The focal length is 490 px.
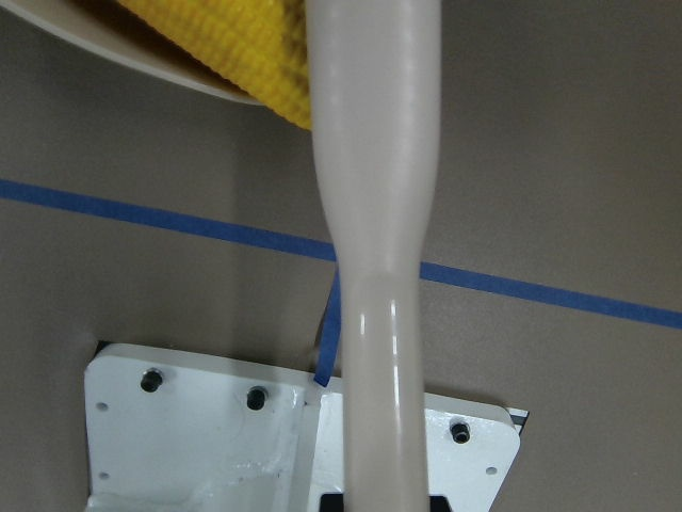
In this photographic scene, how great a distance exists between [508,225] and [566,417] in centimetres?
13.8

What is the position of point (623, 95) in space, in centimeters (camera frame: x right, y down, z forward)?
(12.7, -7.2, 22.2)

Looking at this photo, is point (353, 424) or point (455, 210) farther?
point (455, 210)

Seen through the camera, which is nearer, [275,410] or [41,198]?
[41,198]

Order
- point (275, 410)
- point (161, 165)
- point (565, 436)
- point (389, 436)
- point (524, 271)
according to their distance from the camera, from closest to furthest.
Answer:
point (389, 436)
point (161, 165)
point (524, 271)
point (275, 410)
point (565, 436)

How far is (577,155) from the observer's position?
0.768 feet

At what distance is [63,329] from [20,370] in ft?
0.151

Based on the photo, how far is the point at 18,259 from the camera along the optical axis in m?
0.265

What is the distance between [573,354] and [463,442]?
0.082m

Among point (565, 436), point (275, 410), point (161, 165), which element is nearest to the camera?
point (161, 165)

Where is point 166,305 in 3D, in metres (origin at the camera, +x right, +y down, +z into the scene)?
(-0.098, 0.029, 0.275)

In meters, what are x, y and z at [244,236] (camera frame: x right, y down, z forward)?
(-0.051, -0.009, 0.257)

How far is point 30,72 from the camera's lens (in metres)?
0.223

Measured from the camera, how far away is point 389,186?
0.121 metres

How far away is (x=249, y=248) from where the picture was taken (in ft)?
0.851

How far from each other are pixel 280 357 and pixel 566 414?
0.178m

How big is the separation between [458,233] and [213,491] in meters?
0.226

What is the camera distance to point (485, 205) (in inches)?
9.68

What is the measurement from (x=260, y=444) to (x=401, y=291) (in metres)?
0.218

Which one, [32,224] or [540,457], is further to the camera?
[540,457]

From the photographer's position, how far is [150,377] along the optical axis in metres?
0.276

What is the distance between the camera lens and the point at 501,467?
12.06 inches

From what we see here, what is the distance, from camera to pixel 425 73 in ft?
0.407
